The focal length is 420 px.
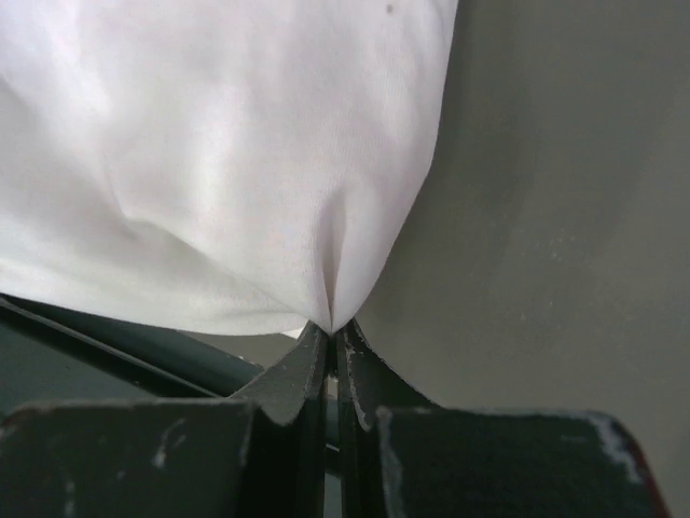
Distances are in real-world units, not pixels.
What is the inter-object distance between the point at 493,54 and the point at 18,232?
193 mm

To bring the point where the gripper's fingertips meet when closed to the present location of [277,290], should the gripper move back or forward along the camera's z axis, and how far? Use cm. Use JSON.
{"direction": "back", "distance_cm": 2.1}

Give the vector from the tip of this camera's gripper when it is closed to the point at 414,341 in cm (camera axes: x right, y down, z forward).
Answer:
(3.5, 1.6, 4.4)

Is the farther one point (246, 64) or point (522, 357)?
point (522, 357)

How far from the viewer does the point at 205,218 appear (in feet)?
0.50

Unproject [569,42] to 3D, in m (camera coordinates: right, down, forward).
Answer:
(0.083, -0.082, 0.155)

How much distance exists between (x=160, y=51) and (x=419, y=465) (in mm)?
178

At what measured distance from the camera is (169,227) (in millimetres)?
156

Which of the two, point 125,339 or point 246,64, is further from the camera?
point 125,339

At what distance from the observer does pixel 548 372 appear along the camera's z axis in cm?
18.2

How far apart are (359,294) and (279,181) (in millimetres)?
48

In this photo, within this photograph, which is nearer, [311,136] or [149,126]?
[311,136]

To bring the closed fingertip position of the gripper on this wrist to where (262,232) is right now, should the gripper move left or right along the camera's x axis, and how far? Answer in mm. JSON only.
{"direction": "left", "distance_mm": 24}

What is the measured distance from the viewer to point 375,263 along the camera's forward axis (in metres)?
0.13

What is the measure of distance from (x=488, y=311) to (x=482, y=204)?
46 millimetres

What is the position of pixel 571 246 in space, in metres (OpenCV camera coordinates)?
(0.092, -0.006, 0.169)

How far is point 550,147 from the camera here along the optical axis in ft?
0.54

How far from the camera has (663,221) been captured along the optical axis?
0.16m

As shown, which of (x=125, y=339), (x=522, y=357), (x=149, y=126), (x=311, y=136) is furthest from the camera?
(x=125, y=339)

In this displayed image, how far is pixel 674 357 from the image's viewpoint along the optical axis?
169 mm

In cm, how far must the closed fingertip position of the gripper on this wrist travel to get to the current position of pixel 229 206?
5.5

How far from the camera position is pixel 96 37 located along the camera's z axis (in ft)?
0.54

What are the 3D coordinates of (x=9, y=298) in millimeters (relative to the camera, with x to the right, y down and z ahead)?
(-202, 21, 250)

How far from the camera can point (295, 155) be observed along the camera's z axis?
0.467 feet

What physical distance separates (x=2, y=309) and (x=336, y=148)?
0.24 m

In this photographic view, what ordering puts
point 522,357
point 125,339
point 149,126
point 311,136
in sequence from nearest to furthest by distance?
point 311,136, point 149,126, point 522,357, point 125,339

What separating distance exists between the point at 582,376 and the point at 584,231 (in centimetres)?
6.2
